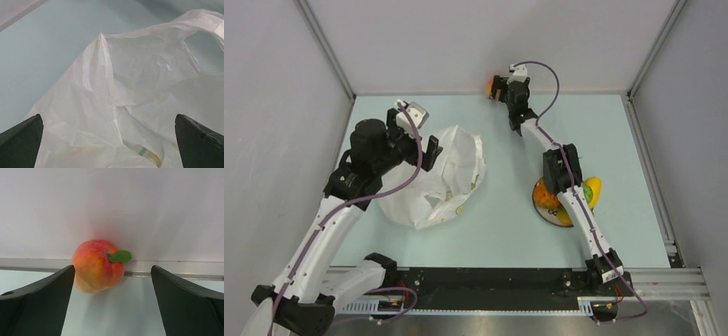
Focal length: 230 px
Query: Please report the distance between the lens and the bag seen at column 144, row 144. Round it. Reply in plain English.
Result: Close to 40 centimeters.
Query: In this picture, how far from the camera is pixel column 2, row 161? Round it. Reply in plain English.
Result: It's 9 centimeters away.
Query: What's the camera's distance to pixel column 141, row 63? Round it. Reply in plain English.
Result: Around 33 centimeters.
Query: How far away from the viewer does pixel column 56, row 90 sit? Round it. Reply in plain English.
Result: Approximately 32 centimeters.
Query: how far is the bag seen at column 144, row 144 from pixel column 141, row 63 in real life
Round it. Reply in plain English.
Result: Roughly 16 centimeters.
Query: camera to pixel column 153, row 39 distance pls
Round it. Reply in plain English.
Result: 29 centimeters or so.
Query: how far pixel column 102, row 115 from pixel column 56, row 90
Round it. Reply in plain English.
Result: ~8 centimeters
